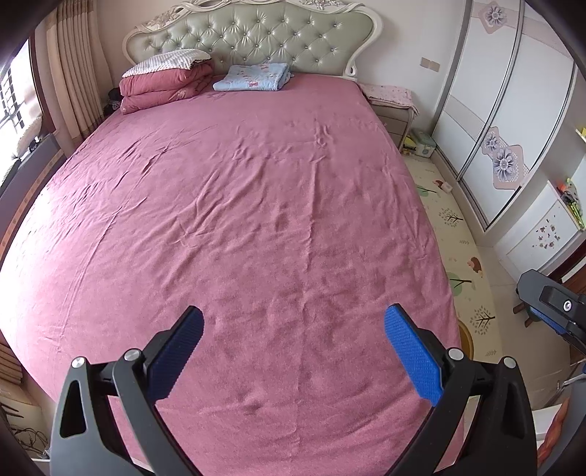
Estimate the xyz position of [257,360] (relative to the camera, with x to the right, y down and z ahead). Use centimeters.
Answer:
(-6.7, 21.3, 37.2)

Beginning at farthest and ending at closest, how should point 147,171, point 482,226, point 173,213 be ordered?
point 482,226
point 147,171
point 173,213

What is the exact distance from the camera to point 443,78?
1300 mm

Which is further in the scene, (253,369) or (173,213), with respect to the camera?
(173,213)

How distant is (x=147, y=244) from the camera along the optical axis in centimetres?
50.0

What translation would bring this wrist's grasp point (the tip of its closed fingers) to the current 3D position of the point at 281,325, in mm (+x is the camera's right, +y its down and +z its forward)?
(-24, 119, 281)

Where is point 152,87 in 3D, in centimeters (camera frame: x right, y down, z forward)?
(-94.4, -105.0, 100.3)

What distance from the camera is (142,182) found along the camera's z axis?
63.8 cm

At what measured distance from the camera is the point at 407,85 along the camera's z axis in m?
1.467

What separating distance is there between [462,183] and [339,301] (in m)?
1.725

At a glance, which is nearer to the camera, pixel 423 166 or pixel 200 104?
pixel 200 104

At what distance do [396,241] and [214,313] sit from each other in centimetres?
46.8

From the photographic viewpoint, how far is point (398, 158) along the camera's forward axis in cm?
77.8

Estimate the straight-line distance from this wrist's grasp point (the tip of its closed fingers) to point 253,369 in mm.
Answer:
311

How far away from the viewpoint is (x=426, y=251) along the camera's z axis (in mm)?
536

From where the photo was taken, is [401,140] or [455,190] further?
[401,140]

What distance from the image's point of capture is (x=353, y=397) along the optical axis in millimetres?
332

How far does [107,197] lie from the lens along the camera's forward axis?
600mm

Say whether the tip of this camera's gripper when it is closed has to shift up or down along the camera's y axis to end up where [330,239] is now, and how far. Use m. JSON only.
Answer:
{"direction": "up", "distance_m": 0.048}

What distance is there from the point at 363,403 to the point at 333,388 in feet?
0.219

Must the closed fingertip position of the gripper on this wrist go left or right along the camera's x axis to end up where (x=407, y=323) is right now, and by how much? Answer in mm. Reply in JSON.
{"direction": "right", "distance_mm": 52}

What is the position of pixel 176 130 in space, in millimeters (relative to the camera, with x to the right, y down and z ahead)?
(-550, -534, 854)

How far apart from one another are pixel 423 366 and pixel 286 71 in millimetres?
1780

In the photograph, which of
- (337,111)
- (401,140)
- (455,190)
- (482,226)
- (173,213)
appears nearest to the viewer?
(173,213)

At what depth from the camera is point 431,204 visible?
4.640 feet

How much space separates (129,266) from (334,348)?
51.9cm

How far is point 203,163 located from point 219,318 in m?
0.529
